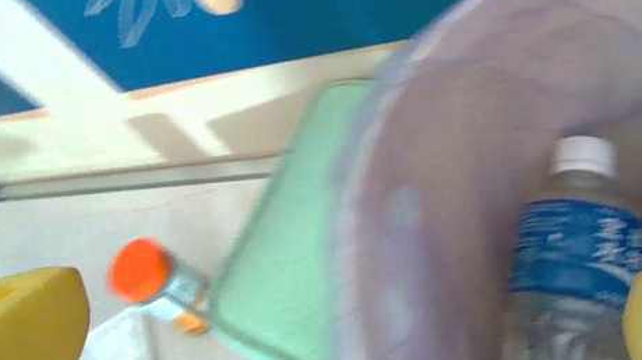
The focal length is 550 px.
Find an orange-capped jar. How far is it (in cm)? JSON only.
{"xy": [148, 275], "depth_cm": 45.7}
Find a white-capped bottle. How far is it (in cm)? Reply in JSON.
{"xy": [582, 247], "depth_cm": 25.4}
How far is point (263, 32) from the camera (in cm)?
49.6
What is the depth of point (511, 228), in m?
0.299
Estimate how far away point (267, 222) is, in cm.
46.4
